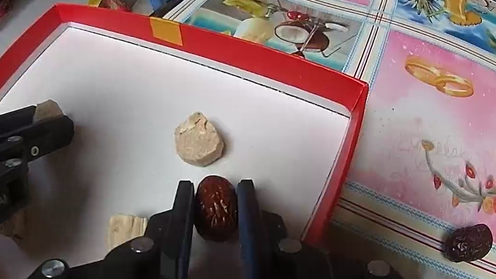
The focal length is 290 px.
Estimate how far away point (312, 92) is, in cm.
14.7
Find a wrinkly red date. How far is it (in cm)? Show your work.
Pixel: (215, 194)
Endpoints: (215, 241), (218, 176)
Apparent size = sqrt((218 - 215)^2 + (241 - 176)^2) = 65 px
True size ≈ 2.7 cm
Distance = focal length * true size / apparent size = 290 * 2.7 / 65 = 12.0 cm
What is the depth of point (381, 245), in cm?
10.7
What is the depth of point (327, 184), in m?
0.124
